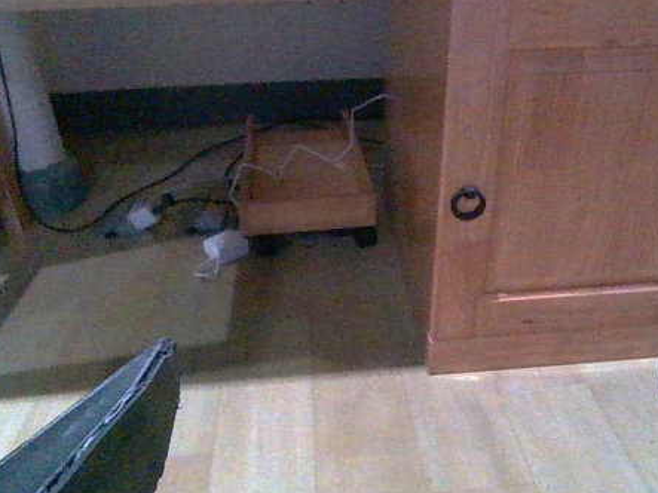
1. Tell me if pixel (278, 256) is nearer to the camera than 100 in.
a. Yes
b. No
a
2. For pixel (43, 262) and pixel (646, 492), which is farther from the camera?
a. pixel (43, 262)
b. pixel (646, 492)
a
3. Distance of pixel (609, 397) from the lens?
a. 32 in
b. 50 in
a
4. Work out which of pixel (358, 355) and pixel (186, 302) is closer to the camera.
a. pixel (358, 355)
b. pixel (186, 302)
a
5. From where this photo was taken, how far away is pixel (511, 70)?
a. 13 in
b. 7 in
c. 25 in
c
